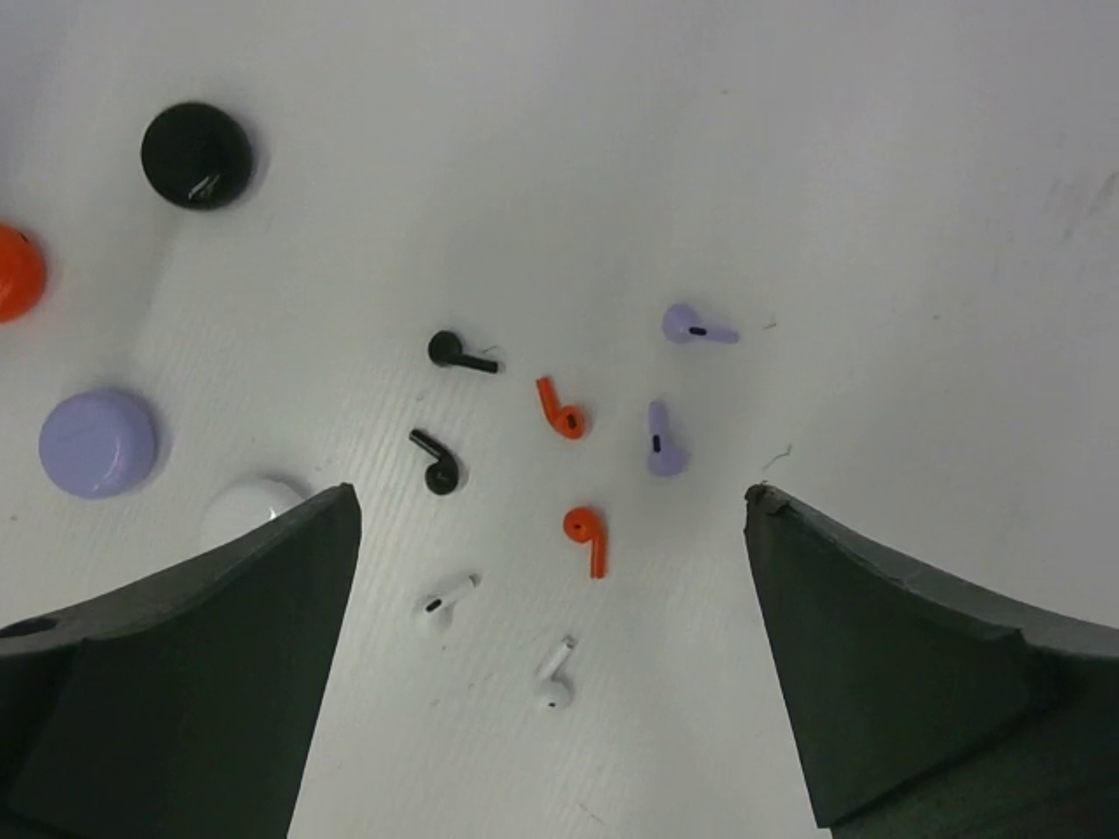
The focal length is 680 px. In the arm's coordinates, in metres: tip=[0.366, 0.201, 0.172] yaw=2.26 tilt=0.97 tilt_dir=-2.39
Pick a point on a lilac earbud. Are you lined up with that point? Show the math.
Lilac earbud: at (682, 324)
Spot straight below the gripper: (582, 485)
Error right in the picture: about 0.044 m
Error up in the picture: about 0.071 m
Picture right, in the arm's axes = (cos(yaw), sin(yaw)) = (cos(2.26), sin(2.26)) = (-0.636, 0.772)
Picture up, in the arm's axes = (-sin(yaw), cos(yaw)) = (-0.772, -0.636)
Move = error right * picture right + error up * picture up = 0.044 * (-0.636, 0.772) + 0.071 * (-0.772, -0.636) = (-0.083, -0.011) m
New position = tip + move = (0.366, 0.201) + (-0.083, -0.011) = (0.283, 0.190) m
Distance to move = sqrt((-0.083)^2 + (-0.011)^2) = 0.084 m
Lined up (within 0.02 m)? 0.084 >= 0.02, so no
